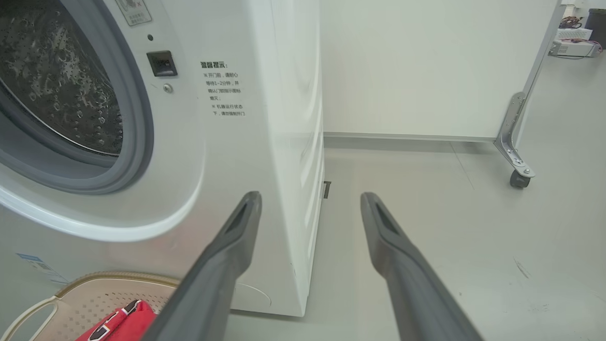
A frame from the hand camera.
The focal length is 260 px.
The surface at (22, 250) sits 0.442 m from the camera.
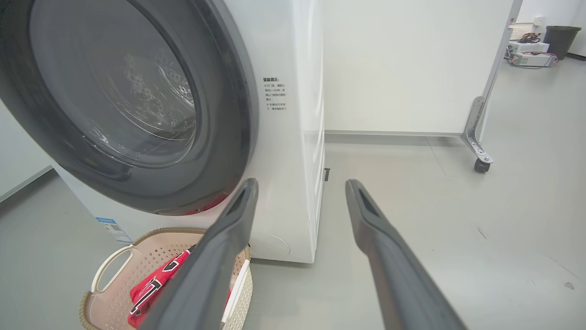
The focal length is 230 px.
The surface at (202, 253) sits 0.066 m from the camera.
